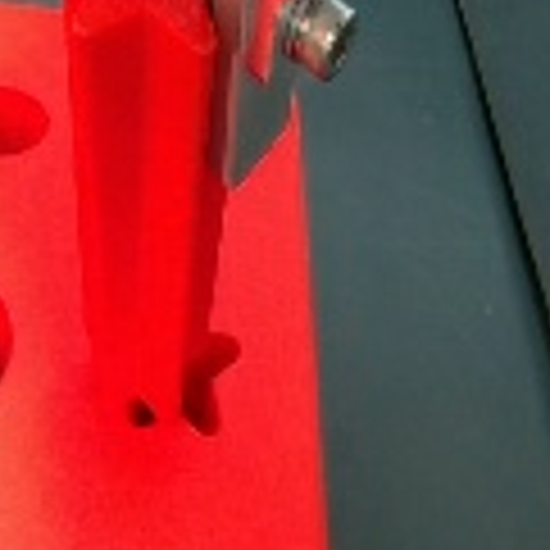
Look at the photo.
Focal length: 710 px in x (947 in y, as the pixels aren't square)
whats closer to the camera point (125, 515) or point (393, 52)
It's point (125, 515).
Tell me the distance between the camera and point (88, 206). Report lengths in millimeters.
It's roughly 142 mm from the lens.
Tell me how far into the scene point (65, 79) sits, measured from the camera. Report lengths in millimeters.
251 mm from the camera.
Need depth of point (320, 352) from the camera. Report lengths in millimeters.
284 mm.
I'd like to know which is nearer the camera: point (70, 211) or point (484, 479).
It looks like point (70, 211) is nearer.
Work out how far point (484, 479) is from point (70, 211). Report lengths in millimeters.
Roughly 165 mm in a straight line.
